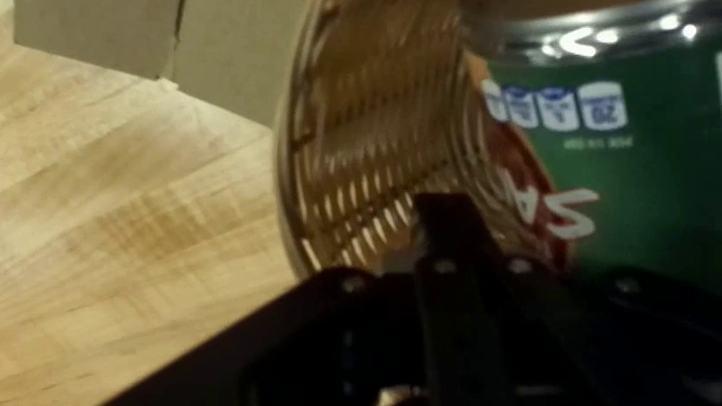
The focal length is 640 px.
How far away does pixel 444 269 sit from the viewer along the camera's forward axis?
0.417 feet

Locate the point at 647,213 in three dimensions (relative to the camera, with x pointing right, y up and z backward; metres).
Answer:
(0.052, -0.002, -0.120)

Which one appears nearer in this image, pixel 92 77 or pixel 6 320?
pixel 92 77

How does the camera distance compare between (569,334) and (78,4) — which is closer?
(569,334)

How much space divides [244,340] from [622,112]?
0.243 feet

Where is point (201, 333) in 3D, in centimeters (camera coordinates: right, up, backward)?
(-6.7, -5.5, -26.8)

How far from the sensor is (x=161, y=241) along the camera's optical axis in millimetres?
248

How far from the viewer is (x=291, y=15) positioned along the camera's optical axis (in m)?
0.191

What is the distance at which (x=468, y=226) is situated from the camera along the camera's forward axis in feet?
0.480

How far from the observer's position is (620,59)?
10.6 centimetres

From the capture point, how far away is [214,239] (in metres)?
0.242

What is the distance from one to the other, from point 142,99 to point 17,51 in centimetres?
4.9

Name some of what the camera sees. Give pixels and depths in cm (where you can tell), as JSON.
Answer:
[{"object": "green can", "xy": [645, 141], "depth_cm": 11.3}, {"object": "brown basket", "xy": [366, 141]}]

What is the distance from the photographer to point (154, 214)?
0.242 meters

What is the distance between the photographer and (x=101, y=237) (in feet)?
0.832

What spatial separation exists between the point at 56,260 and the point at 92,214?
1.36 inches

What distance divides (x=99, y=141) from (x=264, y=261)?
75 millimetres

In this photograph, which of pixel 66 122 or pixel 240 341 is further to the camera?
pixel 66 122
